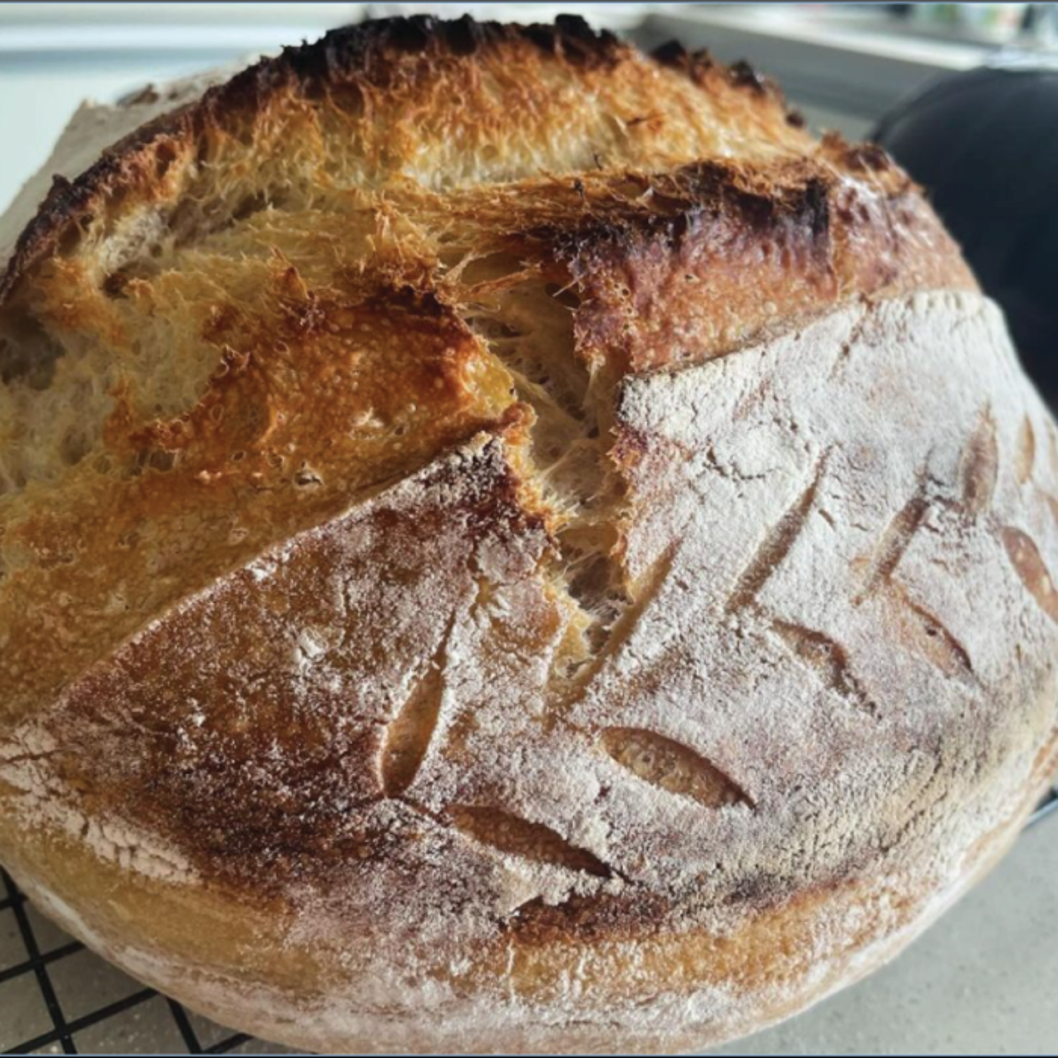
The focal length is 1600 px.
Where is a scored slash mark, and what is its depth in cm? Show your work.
Position in the image: (414, 724)
Endpoints: (387, 795), (454, 617)
Size in the image = sqrt((454 - 387)^2 + (795 - 617)^2) = 190 px
Real size ≈ 3.7 cm
Depth = focal length * real size / size in the image = 1600 * 3.7 / 190 = 31.2 cm
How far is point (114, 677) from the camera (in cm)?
30.7
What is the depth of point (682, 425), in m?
0.331
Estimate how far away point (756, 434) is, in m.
0.339
